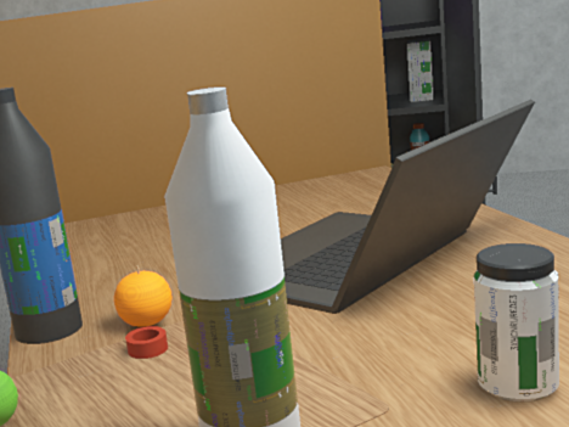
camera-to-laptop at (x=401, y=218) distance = 93.6 cm
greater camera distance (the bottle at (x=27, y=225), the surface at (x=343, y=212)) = the surface at (x=343, y=212)
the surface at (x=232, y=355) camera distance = 61.7 cm
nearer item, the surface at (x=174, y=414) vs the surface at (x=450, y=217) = the surface at (x=174, y=414)
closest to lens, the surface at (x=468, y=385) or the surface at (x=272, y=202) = the surface at (x=272, y=202)
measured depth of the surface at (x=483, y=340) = 72.4 cm
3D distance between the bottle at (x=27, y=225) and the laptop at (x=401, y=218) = 44.2 cm
